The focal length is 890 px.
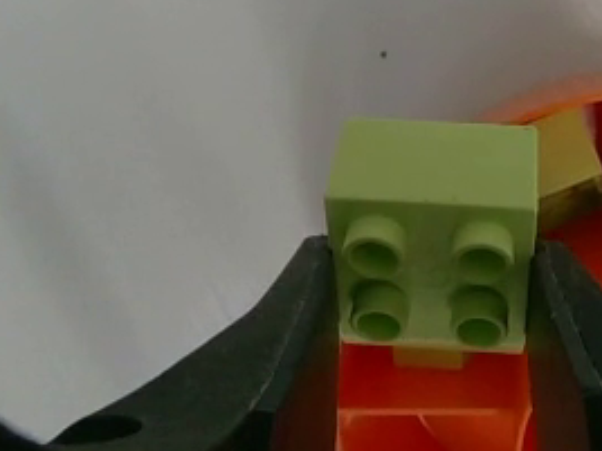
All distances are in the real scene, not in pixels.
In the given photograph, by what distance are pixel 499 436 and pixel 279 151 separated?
11.6 centimetres

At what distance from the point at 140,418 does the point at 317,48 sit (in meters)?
0.221

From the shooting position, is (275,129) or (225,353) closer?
(225,353)

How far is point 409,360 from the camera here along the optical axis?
221 millimetres

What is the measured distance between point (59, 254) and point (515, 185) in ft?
0.751

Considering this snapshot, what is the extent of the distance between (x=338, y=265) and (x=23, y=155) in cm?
21.4

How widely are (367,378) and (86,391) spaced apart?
0.152 meters

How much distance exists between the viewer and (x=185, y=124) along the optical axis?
30.6 cm

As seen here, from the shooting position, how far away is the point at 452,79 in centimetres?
28.1

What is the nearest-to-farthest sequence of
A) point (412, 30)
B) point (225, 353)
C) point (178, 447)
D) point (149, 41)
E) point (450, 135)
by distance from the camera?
point (178, 447) < point (225, 353) < point (450, 135) < point (412, 30) < point (149, 41)

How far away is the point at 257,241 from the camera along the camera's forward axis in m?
0.310

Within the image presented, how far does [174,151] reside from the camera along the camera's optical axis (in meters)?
0.309

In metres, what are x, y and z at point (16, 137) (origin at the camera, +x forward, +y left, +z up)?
(0.321, 0.096, 0.031)

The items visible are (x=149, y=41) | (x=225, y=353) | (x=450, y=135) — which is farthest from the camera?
(x=149, y=41)

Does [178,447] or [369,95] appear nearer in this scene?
[178,447]

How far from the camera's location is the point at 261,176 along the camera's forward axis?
304 millimetres

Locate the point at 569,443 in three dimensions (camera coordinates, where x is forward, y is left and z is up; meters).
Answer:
(0.098, -0.030, -0.024)

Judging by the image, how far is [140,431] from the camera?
0.077 metres

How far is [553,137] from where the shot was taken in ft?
0.689

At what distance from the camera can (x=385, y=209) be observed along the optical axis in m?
0.132

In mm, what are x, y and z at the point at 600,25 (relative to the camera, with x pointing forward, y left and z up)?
(266, -95, 63)

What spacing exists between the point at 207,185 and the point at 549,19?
0.417 feet

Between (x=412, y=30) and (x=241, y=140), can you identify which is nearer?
(x=412, y=30)
